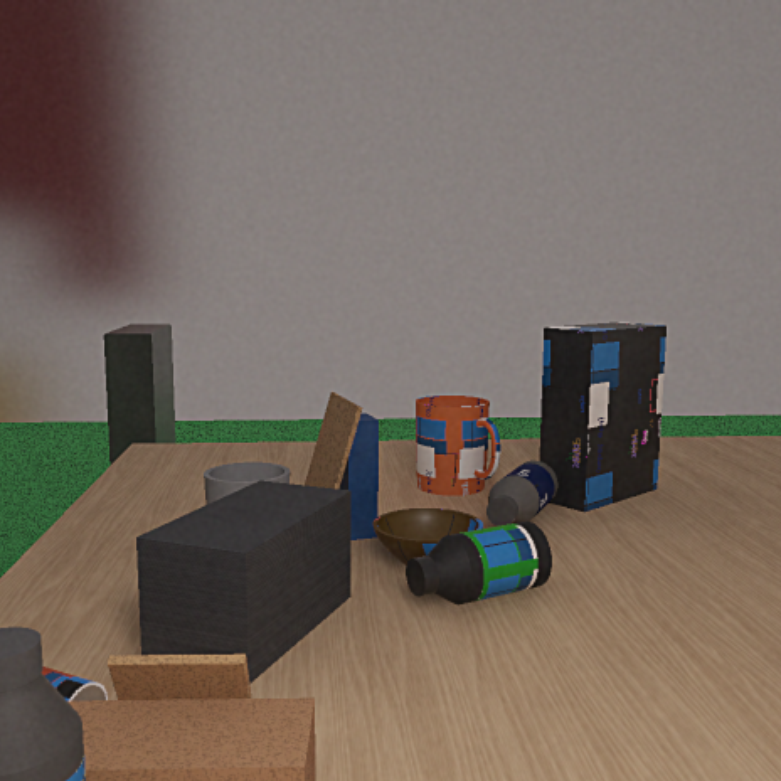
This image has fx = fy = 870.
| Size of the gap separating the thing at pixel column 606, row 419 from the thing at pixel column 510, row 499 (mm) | 10 |
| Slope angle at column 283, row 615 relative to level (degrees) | 90 |
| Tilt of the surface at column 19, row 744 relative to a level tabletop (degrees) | 59 |
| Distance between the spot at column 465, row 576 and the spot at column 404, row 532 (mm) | 151 |
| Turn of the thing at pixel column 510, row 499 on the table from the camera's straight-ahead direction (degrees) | 25 |
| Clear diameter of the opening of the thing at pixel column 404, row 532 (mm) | 93 |
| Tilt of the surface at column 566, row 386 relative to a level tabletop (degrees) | 90 |
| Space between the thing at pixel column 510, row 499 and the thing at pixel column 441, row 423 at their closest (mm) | 24 |
